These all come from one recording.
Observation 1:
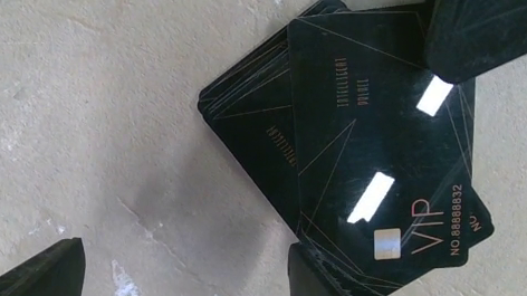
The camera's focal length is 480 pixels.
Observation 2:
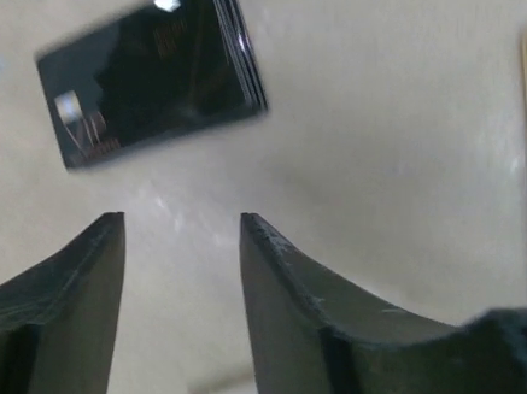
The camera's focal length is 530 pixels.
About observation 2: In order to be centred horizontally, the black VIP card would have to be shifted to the right.
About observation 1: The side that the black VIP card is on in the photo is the right.
